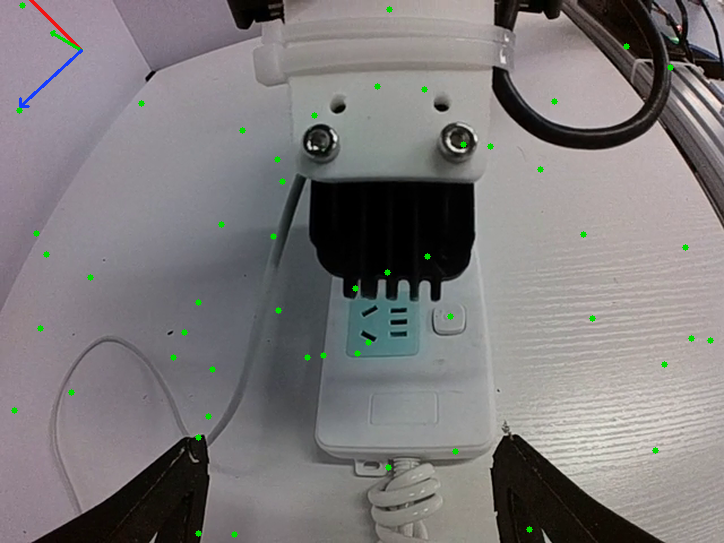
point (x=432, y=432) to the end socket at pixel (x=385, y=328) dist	5.4 centimetres
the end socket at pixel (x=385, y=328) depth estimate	18.0 centimetres
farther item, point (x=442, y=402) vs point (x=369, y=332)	Point (x=369, y=332)
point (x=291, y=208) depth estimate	28.6 centimetres
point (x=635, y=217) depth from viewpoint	21.3 centimetres
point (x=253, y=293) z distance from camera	25.0 centimetres
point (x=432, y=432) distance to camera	14.7 centimetres
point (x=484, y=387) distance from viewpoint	15.3 centimetres
